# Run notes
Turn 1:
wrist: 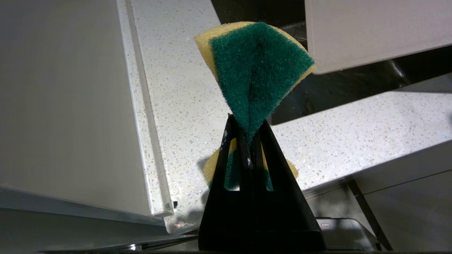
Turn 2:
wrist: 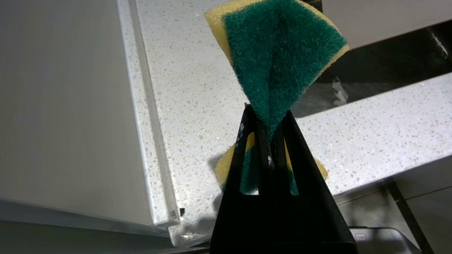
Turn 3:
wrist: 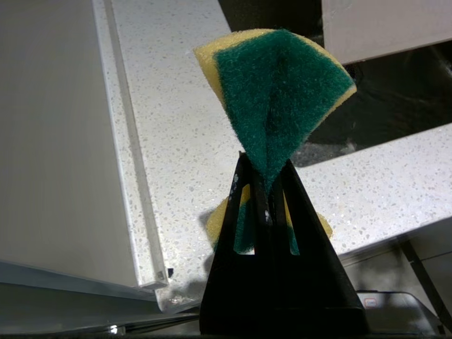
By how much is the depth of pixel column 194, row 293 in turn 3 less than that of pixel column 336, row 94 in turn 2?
6.7cm
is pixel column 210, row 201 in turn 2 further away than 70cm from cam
no
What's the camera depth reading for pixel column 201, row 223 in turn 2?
about 28.6cm
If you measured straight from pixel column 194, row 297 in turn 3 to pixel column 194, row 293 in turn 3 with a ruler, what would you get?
about 0.3cm
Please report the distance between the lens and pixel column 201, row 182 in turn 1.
about 29.6cm
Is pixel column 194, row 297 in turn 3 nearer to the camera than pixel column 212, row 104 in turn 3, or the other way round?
pixel column 194, row 297 in turn 3
